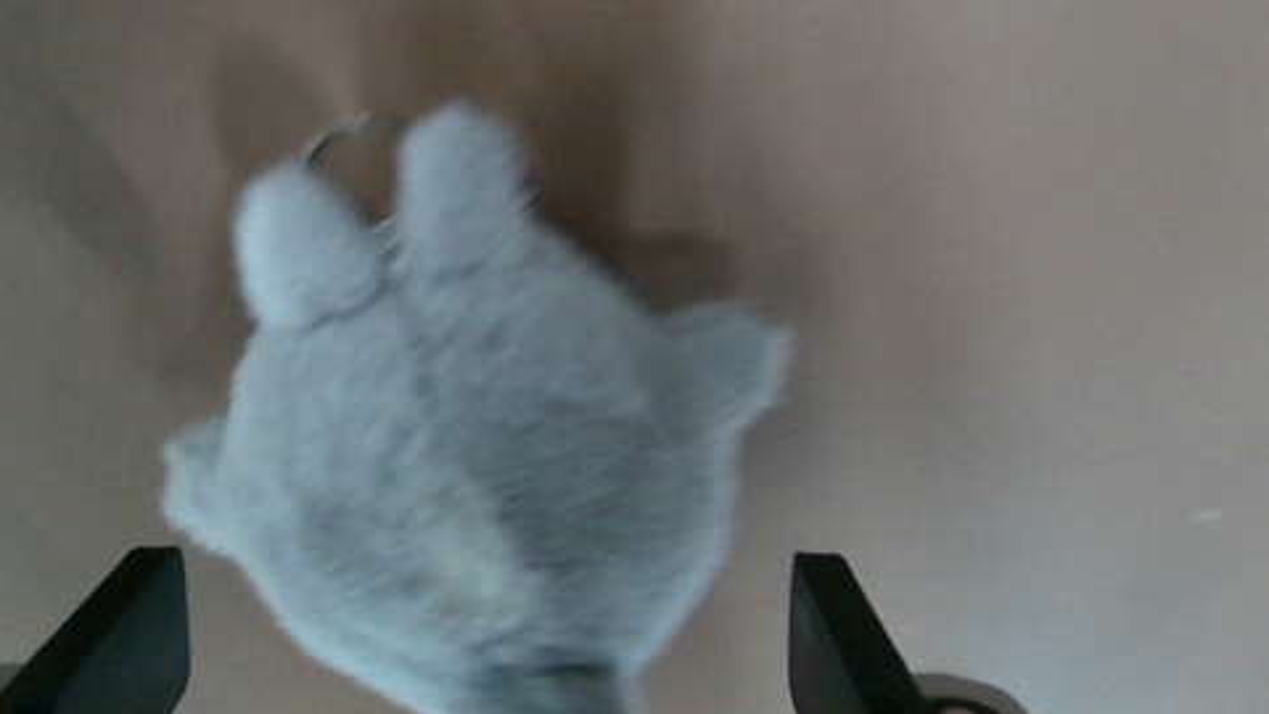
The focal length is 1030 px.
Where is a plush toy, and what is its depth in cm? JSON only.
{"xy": [466, 469], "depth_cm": 15.4}
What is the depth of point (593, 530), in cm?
15.7
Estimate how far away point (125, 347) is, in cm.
20.2
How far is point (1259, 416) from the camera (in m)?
0.239
